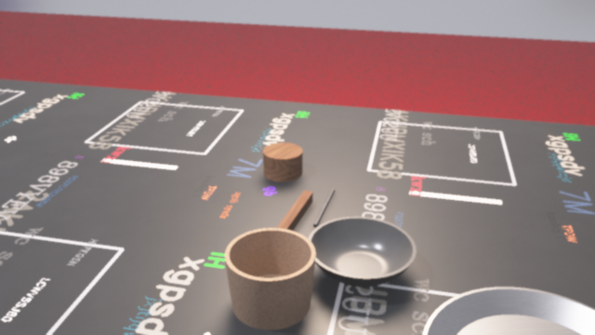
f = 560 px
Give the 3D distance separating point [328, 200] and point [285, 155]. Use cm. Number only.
8.1
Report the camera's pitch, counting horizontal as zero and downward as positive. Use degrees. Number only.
26
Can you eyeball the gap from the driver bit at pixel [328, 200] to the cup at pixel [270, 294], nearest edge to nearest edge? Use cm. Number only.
9.0
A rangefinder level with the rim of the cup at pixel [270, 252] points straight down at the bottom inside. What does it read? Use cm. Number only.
4.5
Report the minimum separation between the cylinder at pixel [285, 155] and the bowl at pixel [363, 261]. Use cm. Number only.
13.6
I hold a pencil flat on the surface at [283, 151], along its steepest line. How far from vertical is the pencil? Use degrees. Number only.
90
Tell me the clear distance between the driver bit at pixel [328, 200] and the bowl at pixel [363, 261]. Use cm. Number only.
3.9
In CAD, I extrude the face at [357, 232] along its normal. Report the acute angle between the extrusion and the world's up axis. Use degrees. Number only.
53
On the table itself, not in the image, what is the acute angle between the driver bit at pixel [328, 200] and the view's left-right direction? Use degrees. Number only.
73
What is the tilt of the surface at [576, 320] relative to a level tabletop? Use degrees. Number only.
35
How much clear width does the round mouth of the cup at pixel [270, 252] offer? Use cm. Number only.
6.6
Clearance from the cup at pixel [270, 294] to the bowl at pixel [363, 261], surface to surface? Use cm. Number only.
0.8
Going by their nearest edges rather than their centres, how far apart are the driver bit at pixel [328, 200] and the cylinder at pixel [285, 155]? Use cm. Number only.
5.0
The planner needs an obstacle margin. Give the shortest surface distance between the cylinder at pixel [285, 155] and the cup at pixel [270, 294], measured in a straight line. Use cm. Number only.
18.1
